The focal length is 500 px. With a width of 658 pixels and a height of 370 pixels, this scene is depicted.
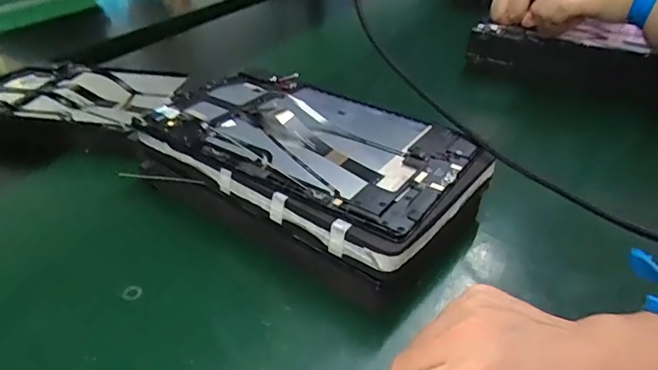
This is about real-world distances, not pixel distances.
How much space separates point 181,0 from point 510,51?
45.65 inches

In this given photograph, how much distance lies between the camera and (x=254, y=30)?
6.014ft

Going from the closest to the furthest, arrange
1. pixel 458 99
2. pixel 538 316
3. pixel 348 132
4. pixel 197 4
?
1. pixel 538 316
2. pixel 348 132
3. pixel 458 99
4. pixel 197 4

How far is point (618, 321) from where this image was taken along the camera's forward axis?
21.7 cm

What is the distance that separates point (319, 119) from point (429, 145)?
8.8 cm

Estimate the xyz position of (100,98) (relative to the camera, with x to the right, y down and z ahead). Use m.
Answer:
(-0.233, -0.088, 0.513)

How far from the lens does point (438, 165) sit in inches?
13.91

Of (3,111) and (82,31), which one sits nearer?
(3,111)

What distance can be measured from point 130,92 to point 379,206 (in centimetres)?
33.9

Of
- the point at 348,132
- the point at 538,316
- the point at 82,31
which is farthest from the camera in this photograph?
the point at 82,31

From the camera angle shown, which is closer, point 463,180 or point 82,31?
point 463,180

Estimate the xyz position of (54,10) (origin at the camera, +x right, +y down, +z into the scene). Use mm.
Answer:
(-575, -365, 1054)

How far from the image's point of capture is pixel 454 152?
1.209 ft

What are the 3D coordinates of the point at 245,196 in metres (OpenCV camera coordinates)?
(-0.058, 0.008, 0.347)

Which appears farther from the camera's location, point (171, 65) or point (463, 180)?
point (171, 65)

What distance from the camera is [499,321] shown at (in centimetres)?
20.0

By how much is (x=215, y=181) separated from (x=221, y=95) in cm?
10.8

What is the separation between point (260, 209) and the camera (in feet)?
1.119

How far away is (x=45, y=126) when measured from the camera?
0.466 meters

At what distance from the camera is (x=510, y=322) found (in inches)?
7.89

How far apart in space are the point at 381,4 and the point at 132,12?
31.50 inches

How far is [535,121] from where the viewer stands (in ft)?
2.063

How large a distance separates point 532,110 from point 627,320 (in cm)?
44.5
